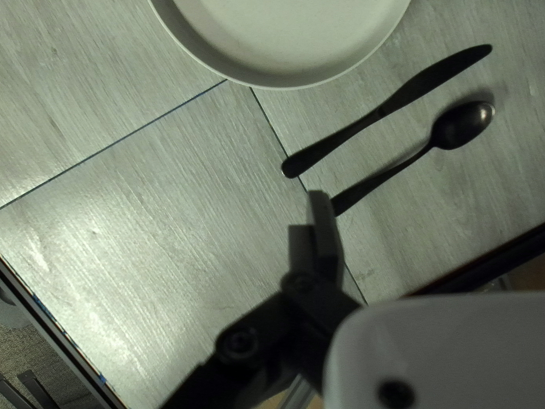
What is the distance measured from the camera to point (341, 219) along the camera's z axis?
1.449 ft

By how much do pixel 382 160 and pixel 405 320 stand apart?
366mm

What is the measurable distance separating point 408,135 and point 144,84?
0.879 feet

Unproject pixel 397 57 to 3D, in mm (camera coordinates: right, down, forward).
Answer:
(122, -144, 397)

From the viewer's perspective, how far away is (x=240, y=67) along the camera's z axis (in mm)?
382

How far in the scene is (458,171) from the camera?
17.14 inches

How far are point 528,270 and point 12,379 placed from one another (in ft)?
5.356

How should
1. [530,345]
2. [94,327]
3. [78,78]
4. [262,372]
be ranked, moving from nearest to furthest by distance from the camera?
[530,345]
[262,372]
[78,78]
[94,327]

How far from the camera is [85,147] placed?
400 millimetres

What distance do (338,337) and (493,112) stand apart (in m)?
0.402

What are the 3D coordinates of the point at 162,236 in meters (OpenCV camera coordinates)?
(-0.116, 0.034, 0.432)

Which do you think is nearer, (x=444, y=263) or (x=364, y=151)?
(x=364, y=151)

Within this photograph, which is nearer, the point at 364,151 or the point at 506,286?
the point at 364,151

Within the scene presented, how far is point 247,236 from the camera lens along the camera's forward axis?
0.439 meters

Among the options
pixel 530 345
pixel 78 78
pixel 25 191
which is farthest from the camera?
pixel 25 191

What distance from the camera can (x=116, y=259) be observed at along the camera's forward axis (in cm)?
43.5

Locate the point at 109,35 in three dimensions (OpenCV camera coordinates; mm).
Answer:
(-149, -155, 373)

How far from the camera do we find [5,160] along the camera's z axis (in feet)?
1.305

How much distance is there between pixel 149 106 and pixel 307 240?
1.024 feet

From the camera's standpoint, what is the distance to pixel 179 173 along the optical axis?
0.414 m

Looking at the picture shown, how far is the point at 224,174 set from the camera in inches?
16.44

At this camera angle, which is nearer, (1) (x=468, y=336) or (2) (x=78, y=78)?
(1) (x=468, y=336)

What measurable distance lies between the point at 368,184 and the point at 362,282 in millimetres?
115
